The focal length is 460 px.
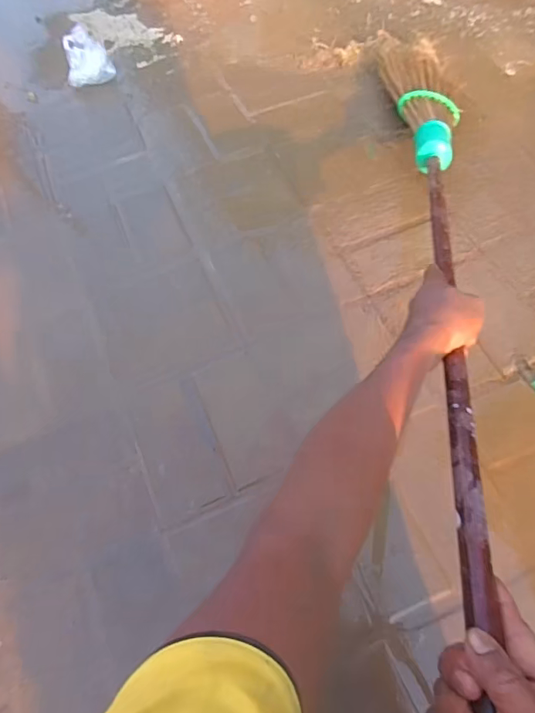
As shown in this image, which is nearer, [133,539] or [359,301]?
[133,539]

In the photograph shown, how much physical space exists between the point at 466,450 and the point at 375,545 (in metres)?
0.241

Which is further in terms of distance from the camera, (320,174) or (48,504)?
(320,174)

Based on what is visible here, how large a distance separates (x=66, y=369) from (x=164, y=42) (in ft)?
2.766

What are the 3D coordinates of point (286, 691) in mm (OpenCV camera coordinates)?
(8, 155, 207)

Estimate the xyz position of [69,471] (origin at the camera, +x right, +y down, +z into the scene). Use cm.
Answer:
(-28.2, 16.5, 64.9)

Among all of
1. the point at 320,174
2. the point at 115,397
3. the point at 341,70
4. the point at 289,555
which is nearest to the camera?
the point at 289,555

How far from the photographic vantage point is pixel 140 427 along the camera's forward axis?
67.4 cm

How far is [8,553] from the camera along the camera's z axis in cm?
59.8

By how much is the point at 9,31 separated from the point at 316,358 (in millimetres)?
1141

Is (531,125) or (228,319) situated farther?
(531,125)

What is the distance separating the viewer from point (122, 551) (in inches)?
23.34

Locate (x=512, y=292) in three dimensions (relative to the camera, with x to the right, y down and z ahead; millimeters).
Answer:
(384, -100, 732)

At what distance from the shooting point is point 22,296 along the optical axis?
30.99 inches

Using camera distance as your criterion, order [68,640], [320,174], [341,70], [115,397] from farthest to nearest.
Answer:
[341,70], [320,174], [115,397], [68,640]

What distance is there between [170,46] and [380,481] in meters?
1.141

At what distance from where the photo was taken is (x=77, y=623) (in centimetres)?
55.0

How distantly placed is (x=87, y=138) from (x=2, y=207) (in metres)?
0.226

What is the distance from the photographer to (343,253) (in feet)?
2.603

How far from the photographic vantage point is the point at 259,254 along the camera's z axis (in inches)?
31.33

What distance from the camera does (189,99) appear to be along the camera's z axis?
100.2 cm

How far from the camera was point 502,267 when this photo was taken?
0.752 meters

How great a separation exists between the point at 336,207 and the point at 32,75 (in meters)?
0.783
